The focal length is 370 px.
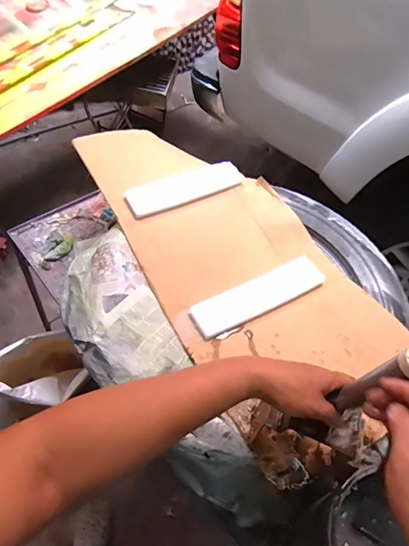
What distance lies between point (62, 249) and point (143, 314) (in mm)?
449

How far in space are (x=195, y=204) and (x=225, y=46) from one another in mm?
784

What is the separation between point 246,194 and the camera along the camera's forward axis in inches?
36.49

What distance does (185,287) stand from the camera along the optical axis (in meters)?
0.796

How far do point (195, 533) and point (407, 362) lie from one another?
3.939 ft

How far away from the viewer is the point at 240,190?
92.9 cm

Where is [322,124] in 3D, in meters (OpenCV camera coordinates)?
(0.407, -0.522, 1.386)

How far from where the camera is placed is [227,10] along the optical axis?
1.288 meters

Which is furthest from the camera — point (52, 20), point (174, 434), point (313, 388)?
point (52, 20)

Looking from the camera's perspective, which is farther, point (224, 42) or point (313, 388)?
point (224, 42)

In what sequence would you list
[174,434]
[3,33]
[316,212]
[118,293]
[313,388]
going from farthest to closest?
1. [3,33]
2. [316,212]
3. [118,293]
4. [313,388]
5. [174,434]

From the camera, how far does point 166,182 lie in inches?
35.88

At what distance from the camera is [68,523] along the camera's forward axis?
1.162 meters

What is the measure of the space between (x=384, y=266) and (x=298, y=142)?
781mm

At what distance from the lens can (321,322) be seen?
2.504 feet

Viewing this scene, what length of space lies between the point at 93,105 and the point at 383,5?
68.34 inches

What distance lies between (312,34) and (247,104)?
1.018 ft

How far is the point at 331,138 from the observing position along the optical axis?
1.392 metres

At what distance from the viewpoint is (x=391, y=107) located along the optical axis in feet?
3.927

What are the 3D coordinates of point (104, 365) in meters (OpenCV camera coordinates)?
(-0.179, 0.163, 0.640)

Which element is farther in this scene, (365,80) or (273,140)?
(273,140)

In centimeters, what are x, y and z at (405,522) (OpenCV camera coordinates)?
(15.0, 18.8, 29.2)

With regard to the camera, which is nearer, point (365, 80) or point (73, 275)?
point (73, 275)
